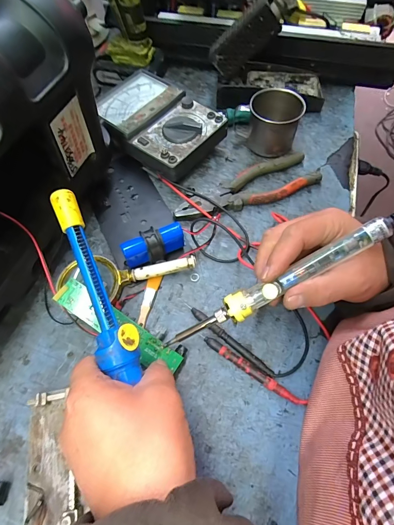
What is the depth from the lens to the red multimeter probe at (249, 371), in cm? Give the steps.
Opposite edges: (203, 338), (305, 405)
Actual size across the line of sight ≈ 11.7 cm
Apparent size = √((305 - 203)² + (405 - 338)²) = 122 px
Focal length ≈ 300 px
Depth = focal length · actual size / apparent size = 300 · 11.7 / 122 = 28.8 cm
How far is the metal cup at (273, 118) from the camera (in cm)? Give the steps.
Opposite edges: (275, 88), (275, 157)
Actual size across the line of sight ≈ 9.4 cm
Apparent size = 157 - 88 = 69 px
Depth = focal length · actual size / apparent size = 300 · 9.4 / 69 = 40.9 cm
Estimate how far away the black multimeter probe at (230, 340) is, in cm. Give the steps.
Opposite edges: (190, 308), (274, 377)
Actual size across the line of sight ≈ 11.0 cm
Apparent size = √((274 - 190)² + (377 - 308)²) = 109 px
Depth = focal length · actual size / apparent size = 300 · 11.0 / 109 = 30.3 cm
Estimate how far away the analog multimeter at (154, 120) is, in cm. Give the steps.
Opposite edges: (106, 92), (207, 156)
Actual size across the line of sight ≈ 16.3 cm
Apparent size = √((207 - 106)² + (156 - 92)²) = 120 px
Depth = focal length · actual size / apparent size = 300 · 16.3 / 120 = 40.8 cm
